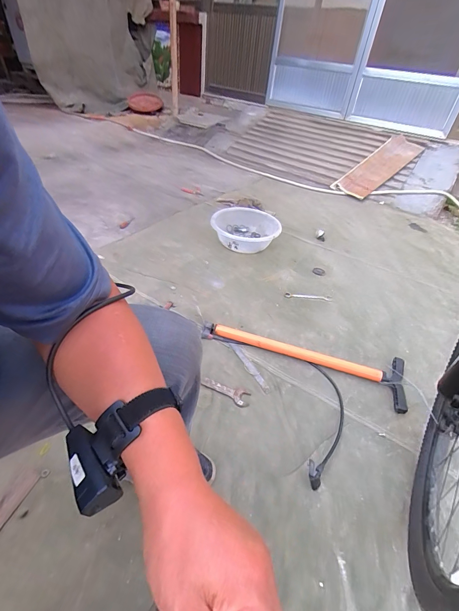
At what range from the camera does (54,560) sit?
57.6 cm

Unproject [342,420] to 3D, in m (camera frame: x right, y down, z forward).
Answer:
(0.307, 0.312, 0.829)

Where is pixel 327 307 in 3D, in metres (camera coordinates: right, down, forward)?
(0.384, 0.007, 1.197)

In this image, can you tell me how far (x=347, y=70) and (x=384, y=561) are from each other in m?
2.489

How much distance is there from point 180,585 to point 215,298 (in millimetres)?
1037

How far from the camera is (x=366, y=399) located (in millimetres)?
886

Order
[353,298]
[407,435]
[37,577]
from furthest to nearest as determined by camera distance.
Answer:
[353,298], [407,435], [37,577]

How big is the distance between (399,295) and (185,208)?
121.7 centimetres

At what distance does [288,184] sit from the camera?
2217mm

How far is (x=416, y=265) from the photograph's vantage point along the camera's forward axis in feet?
4.664

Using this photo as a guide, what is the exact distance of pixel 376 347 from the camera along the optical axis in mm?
1054

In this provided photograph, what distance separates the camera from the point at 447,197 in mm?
1777

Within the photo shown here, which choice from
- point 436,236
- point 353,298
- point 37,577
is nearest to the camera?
point 37,577

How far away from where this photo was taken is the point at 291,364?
0.979 m

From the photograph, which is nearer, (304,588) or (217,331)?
(304,588)

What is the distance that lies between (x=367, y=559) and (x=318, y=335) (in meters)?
0.608

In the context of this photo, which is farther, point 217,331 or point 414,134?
point 414,134

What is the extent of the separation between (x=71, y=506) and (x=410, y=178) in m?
2.206

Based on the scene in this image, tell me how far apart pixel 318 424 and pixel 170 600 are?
2.302ft

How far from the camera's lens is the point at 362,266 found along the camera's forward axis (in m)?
1.416

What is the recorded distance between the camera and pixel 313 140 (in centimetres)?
243.1

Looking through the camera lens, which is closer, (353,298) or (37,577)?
(37,577)

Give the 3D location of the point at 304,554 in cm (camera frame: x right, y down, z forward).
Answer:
(14.8, 49.3, 60.7)
